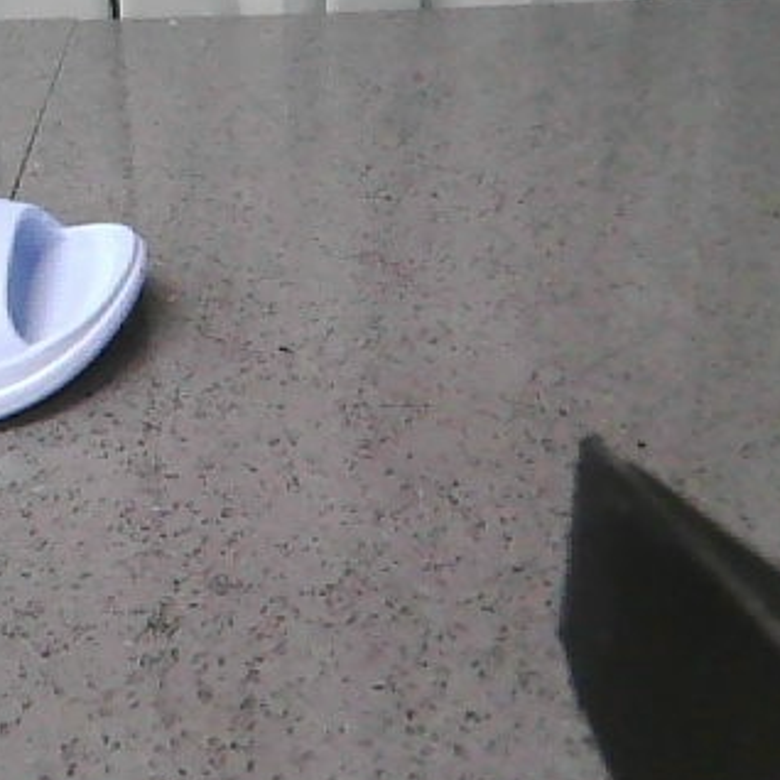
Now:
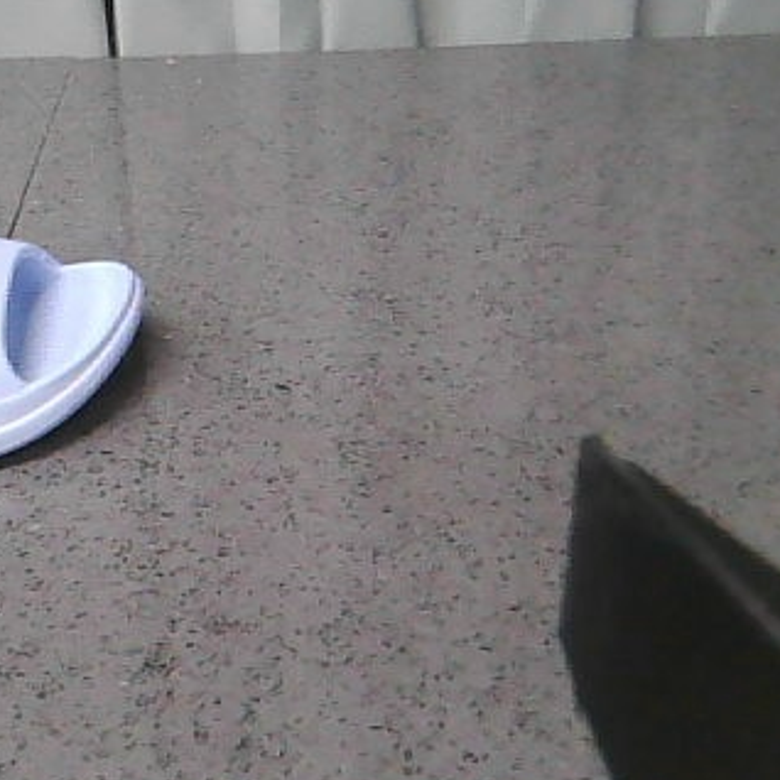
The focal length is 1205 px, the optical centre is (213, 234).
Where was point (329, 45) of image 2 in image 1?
[332, 6]
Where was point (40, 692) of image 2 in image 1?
[44, 652]
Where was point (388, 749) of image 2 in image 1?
[391, 708]
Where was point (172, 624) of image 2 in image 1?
[176, 584]
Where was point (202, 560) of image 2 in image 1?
[205, 521]
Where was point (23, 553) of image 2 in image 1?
[27, 514]
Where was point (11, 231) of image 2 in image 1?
[13, 193]
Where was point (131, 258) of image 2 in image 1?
[133, 221]
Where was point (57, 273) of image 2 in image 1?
[60, 235]
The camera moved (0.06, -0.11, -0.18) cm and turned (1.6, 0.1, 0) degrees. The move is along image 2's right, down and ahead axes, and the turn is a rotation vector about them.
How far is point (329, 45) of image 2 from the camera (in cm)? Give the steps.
Match in image 1: (332, 6)
Lens distortion: small
Corrected for the turn = (332, 6) rotated by (-1.6, -0.1, 0) degrees = (329, 41)
Shift in y = 41 − 45 = -4 px, too small to triangulate
Estimated depth ≈ 76.3 cm
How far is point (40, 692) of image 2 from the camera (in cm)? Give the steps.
Match in image 1: (44, 652)
Lens distortion: small
Corrected for the turn = (44, 652) rotated by (-1.6, -0.1, 0) degrees = (40, 690)
Shift in y = 690 − 692 = -2 px, too small to triangulate
Estimated depth ≈ 33.1 cm
